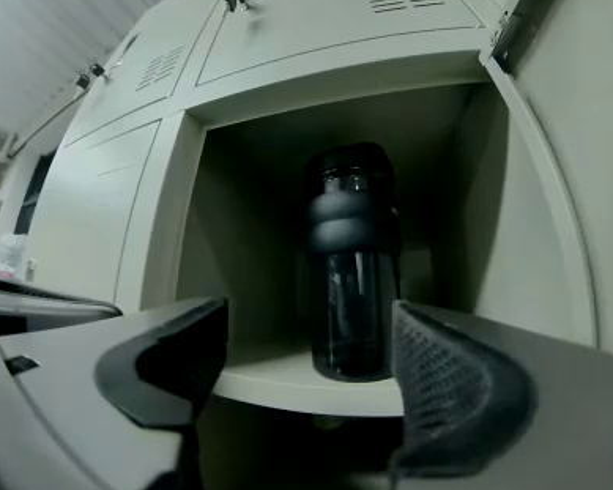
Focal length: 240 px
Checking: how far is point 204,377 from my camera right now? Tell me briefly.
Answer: The distance from the camera to point 204,377 is 3.1 inches.
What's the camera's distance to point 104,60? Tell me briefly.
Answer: From the lens, point 104,60 is about 51.6 inches away.
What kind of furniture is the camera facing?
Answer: It is facing a set of pale lockers, one of which is open.
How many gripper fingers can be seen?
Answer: Two.
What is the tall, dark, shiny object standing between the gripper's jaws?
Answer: It is a dark bottle with a black lid.
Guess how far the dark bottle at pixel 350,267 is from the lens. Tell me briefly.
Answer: Looking through the camera, the dark bottle at pixel 350,267 is about 7.4 inches away.
